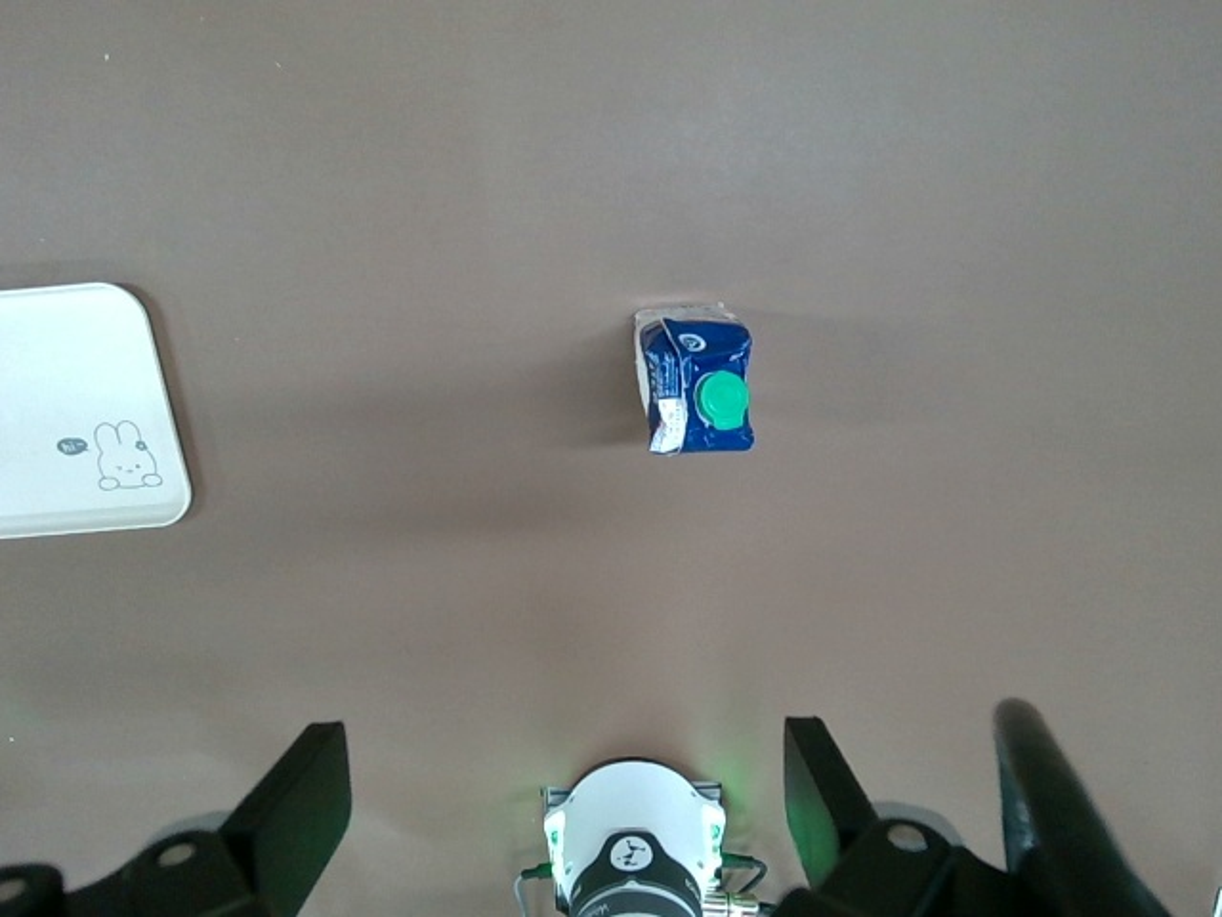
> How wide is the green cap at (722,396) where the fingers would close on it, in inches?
Looks like 1.3 inches.
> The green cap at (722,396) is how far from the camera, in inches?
Estimated at 17.3 inches.
